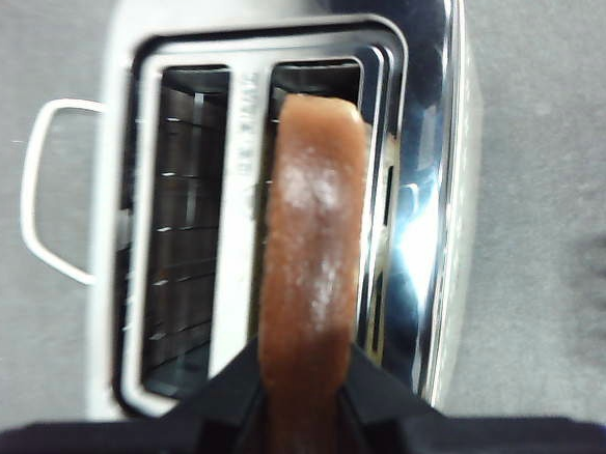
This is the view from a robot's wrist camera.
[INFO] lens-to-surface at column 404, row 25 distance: 16.1 cm
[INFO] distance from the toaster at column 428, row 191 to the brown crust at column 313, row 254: 8.9 cm
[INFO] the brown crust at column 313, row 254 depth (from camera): 8.2 cm
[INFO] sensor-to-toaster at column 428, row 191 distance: 15.9 cm
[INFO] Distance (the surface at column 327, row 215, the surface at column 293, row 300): 1.6 cm
